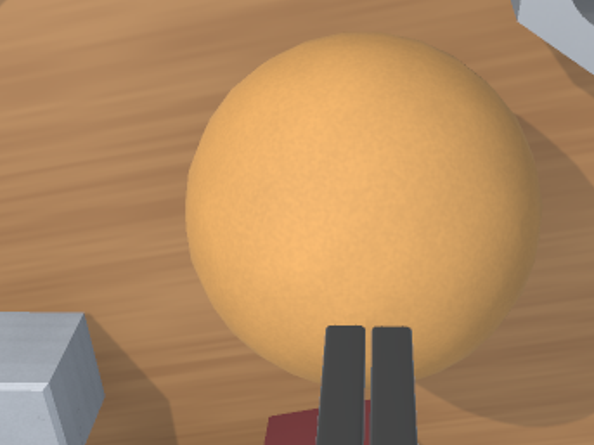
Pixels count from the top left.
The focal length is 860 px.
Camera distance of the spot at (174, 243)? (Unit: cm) 21.4
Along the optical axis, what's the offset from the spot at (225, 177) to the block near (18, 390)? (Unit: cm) 6.3
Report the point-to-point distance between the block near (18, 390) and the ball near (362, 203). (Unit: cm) 11.3
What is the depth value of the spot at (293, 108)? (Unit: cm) 13.9
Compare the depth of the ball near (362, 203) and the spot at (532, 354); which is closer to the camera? ball near (362, 203)
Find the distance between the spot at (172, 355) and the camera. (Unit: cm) 23.4
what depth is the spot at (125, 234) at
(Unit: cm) 21.4
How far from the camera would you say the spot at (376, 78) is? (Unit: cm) 13.9
